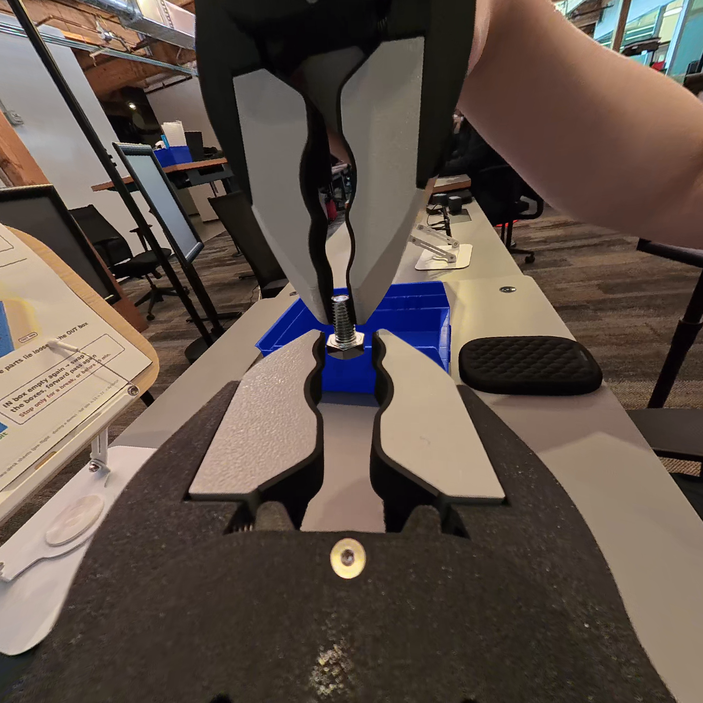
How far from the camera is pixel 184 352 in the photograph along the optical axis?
2280mm

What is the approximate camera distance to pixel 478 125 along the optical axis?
208 mm

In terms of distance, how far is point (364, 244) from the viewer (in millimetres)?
110

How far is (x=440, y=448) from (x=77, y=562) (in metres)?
0.47

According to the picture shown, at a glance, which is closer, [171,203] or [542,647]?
[542,647]

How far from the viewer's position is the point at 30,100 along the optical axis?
354.9cm

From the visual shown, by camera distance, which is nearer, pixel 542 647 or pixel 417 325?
pixel 542 647

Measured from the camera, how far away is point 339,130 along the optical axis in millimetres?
101

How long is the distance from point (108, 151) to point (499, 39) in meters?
6.31

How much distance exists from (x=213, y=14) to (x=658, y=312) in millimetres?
2299

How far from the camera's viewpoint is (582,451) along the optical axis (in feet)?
1.10

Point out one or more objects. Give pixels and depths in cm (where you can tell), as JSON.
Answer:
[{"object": "grey counter", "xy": [532, 437]}, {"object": "nut", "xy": [344, 344], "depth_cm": 12.7}, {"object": "blue bin", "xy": [410, 315], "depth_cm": 58.5}, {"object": "bolt", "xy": [342, 313], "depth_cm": 12.1}, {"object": "sign board", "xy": [57, 365], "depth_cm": 31.8}]

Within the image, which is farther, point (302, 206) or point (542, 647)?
point (302, 206)

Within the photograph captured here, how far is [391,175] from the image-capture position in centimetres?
10.1

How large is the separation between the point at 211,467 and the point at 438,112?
121 mm

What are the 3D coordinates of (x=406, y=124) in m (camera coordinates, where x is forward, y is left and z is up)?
(0.096, -0.018, 0.074)

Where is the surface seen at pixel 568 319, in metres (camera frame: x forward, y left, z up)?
(1.714, -1.258, 0.184)

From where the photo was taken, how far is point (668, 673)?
0.652ft
